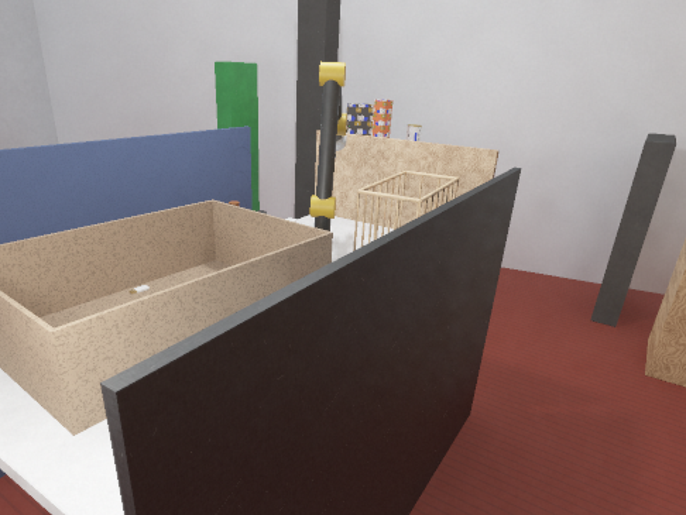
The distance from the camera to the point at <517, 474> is 1.49 m.
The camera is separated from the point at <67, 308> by 1.00 m.
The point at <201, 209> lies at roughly 1.23 m from the camera.
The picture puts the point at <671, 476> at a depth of 1.53 m.
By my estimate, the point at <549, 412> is 1.80 m from the camera.
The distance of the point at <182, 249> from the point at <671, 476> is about 1.65 m.
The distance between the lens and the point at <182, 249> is 1.21 m.
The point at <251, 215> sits 1.18 m from the camera.
